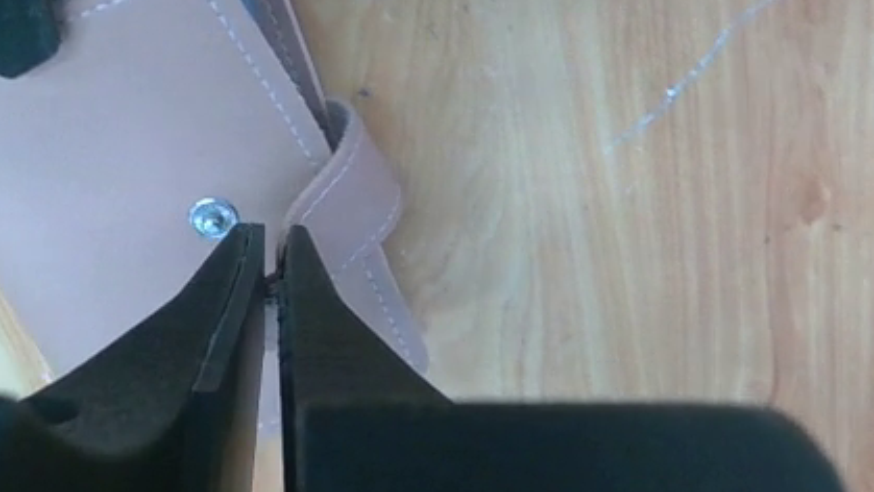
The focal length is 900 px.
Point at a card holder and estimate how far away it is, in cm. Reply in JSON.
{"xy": [167, 134], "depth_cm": 14.8}
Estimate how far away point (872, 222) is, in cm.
19.3
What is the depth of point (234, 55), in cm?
14.1
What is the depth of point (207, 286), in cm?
11.1
